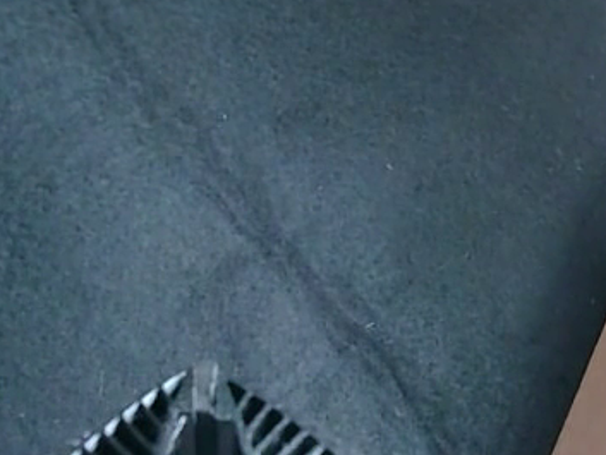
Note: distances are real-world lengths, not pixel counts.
**Question:** Kindly provide the distance between pixel 102,402 and pixel 426,419.
**Answer:** Approx. 0.135 m.

**Question:** Compared with pixel 517,196, is pixel 64,323 closer to the camera?
**Answer:** Yes.

**Question:** distance pixel 363,428 and pixel 517,196
**Answer:** Approx. 0.157 m.

**Question:** Say the depth of pixel 155,273.
**Answer:** Approx. 0.284 m.

**Question:** Tell which is farther away: pixel 363,428 or pixel 587,282.
**Answer:** Pixel 587,282.

**Question:** Which of the two, pixel 102,402 or pixel 426,419, is further from the camera?
**Answer:** Pixel 426,419.

**Question:** Between pixel 64,323 and pixel 155,273, what's the distance?
**Answer:** Approx. 0.038 m.

